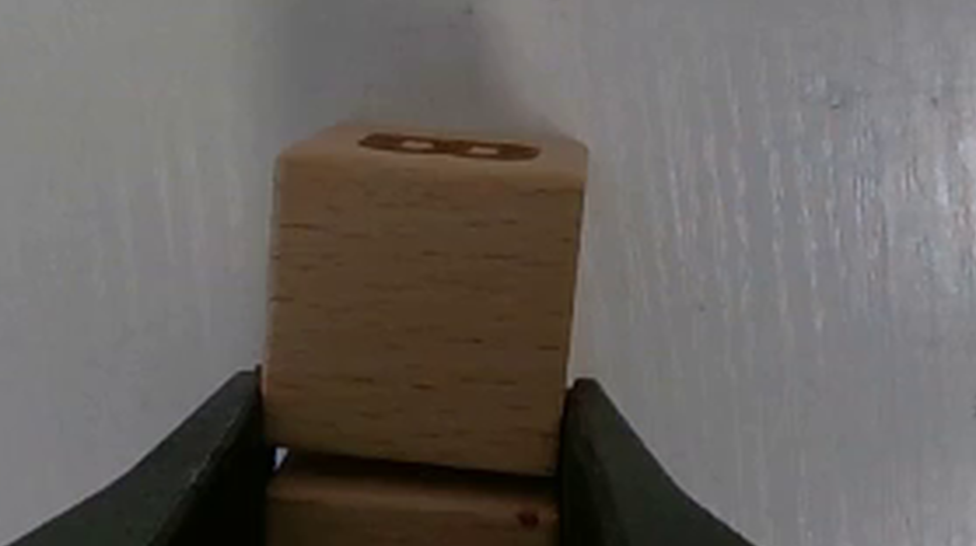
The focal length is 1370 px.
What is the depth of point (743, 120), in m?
0.154
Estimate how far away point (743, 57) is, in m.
0.153
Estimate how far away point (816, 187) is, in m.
0.155
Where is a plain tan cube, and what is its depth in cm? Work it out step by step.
Position in the image: (425, 246)
Edge pixels: (270, 281), (570, 308)
Size in the image = sqrt((570 - 270)^2 + (308 - 281)^2) = 301 px
Actual size ≈ 3.0 cm
Distance from the camera = focal length * actual size / size in the image = 1370 * 3.0 / 301 = 13.7 cm
